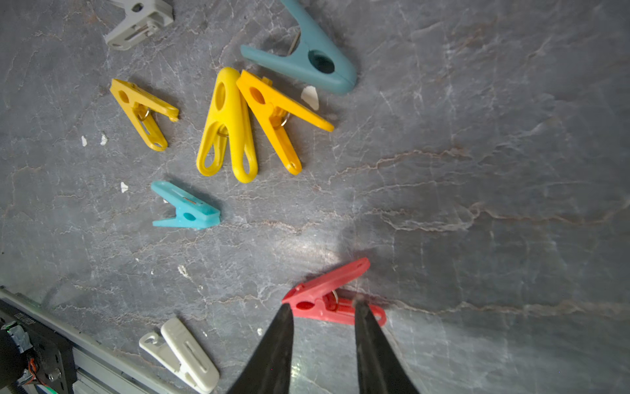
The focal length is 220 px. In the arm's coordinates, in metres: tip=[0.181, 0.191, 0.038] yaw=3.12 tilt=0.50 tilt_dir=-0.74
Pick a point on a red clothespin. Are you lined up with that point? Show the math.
Red clothespin: at (313, 300)
Going straight down, the gripper lands at: (335, 292)
Gap right in the image ≈ -0.013 m
Gap up in the image ≈ -0.007 m
Image right, in the arm's axes = (cos(yaw), sin(yaw)) = (cos(3.12), sin(3.12)) = (-1.000, 0.022)
Image up, in the arm's axes = (-sin(yaw), cos(yaw)) = (-0.022, -1.000)
Move = gap right * image right + gap up * image up = -0.013 * (-1.000, 0.022) + (-0.007) * (-0.022, -1.000) = (0.013, 0.007) m
Target = tip + move = (0.181, 0.191) + (0.013, 0.007) = (0.194, 0.198) m
Distance to move = sqrt(0.013^2 + 0.007^2) = 0.015 m
Lined up (within 0.02 m)? 0.015 < 0.02, so yes
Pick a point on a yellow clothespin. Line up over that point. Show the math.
Yellow clothespin: at (136, 101)
Going straight down, the gripper lands at: (335, 292)
Gap right in the image ≈ -0.139 m
Gap up in the image ≈ 0.097 m
Image right, in the arm's axes = (cos(yaw), sin(yaw)) = (cos(3.12), sin(3.12)) = (-1.000, 0.022)
Image up, in the arm's axes = (-sin(yaw), cos(yaw)) = (-0.022, -1.000)
Move = gap right * image right + gap up * image up = -0.139 * (-1.000, 0.022) + 0.097 * (-0.022, -1.000) = (0.137, -0.100) m
Target = tip + move = (0.181, 0.191) + (0.137, -0.100) = (0.318, 0.091) m
Distance to move = sqrt(0.137^2 + (-0.100)^2) = 0.170 m
Lined up to begin with (within 0.02 m)? 0.170 >= 0.02, so no
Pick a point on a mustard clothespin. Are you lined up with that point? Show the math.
Mustard clothespin: at (228, 114)
Going straight down, the gripper lands at: (335, 292)
Gap right in the image ≈ -0.060 m
Gap up in the image ≈ 0.085 m
Image right, in the arm's axes = (cos(yaw), sin(yaw)) = (cos(3.12), sin(3.12)) = (-1.000, 0.022)
Image up, in the arm's axes = (-sin(yaw), cos(yaw)) = (-0.022, -1.000)
Move = gap right * image right + gap up * image up = -0.060 * (-1.000, 0.022) + 0.085 * (-0.022, -1.000) = (0.058, -0.086) m
Target = tip + move = (0.181, 0.191) + (0.058, -0.086) = (0.239, 0.105) m
Distance to move = sqrt(0.058^2 + (-0.086)^2) = 0.104 m
Lined up (within 0.02 m)? 0.104 >= 0.02, so no
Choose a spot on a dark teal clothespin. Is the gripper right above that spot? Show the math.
Dark teal clothespin: at (318, 64)
Going straight down, the gripper lands at: (335, 292)
Gap right in the image ≈ -0.010 m
Gap up in the image ≈ 0.103 m
Image right, in the arm's axes = (cos(yaw), sin(yaw)) = (cos(3.12), sin(3.12)) = (-1.000, 0.022)
Image up, in the arm's axes = (-sin(yaw), cos(yaw)) = (-0.022, -1.000)
Move = gap right * image right + gap up * image up = -0.010 * (-1.000, 0.022) + 0.103 * (-0.022, -1.000) = (0.008, -0.103) m
Target = tip + move = (0.181, 0.191) + (0.008, -0.103) = (0.189, 0.088) m
Distance to move = sqrt(0.008^2 + (-0.103)^2) = 0.103 m
Lined up (within 0.02 m)? 0.103 >= 0.02, so no
